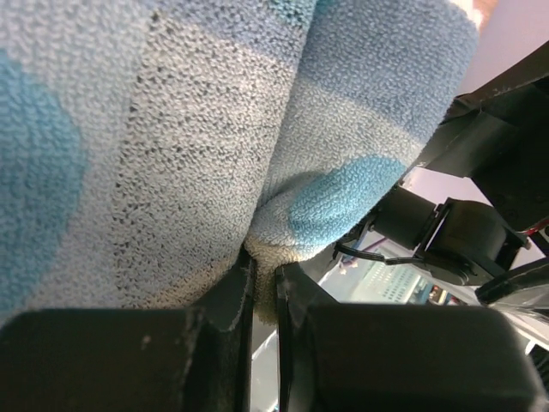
How much distance separates the camera from pixel (338, 49)?
The estimated depth of pixel (338, 49) from the camera is 9.6 centimetres.
Can you tell how far pixel (129, 70) is from the camera?
Looking through the camera, pixel (129, 70) is about 6.5 centimetres away.
By how much does the camera's distance to pixel (340, 169) exceed its distance to pixel (216, 102)?
Relative to pixel (216, 102), pixel (340, 169) is further back by 3.1 centimetres.
distance from camera to pixel (7, 315)?
The z-distance from the camera to pixel (7, 315) is 6.5 centimetres.
Tell me the distance from the viewpoint to pixel (254, 32).
Seen from the camera, pixel (254, 32) lies at a depth of 8.1 centimetres.
